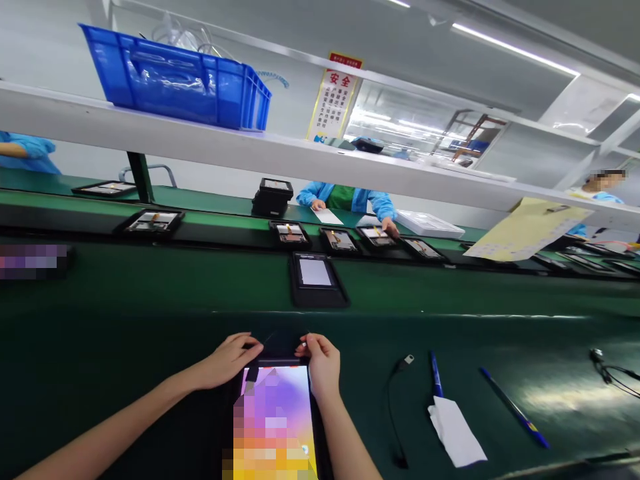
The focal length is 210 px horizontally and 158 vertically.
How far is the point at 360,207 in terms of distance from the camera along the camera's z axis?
4.959 feet

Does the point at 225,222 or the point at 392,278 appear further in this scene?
the point at 225,222

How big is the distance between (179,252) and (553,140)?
3.08m

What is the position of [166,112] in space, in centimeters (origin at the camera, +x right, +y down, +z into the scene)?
(-29.6, -32.3, 39.2)

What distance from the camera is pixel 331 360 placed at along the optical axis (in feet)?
1.19

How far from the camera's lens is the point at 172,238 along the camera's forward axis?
0.71 meters

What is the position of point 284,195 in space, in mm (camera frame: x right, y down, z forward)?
(-167, -274, 984)

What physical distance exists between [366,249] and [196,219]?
0.77 m

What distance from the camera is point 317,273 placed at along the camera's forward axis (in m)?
0.68

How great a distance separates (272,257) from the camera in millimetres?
713

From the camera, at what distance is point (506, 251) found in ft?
1.56

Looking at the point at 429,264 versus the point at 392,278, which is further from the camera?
the point at 429,264

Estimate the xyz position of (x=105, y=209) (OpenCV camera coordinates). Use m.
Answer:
(-0.808, -0.152, 0.754)

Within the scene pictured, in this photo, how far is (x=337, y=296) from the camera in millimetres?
608

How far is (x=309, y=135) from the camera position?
6.720 feet

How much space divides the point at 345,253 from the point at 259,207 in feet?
1.68

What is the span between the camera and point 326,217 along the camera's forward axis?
1.24 metres

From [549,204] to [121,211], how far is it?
122.8 centimetres

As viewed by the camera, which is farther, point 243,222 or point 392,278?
point 243,222

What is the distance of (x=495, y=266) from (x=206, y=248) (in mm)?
1400

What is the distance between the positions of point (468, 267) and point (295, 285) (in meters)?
0.91
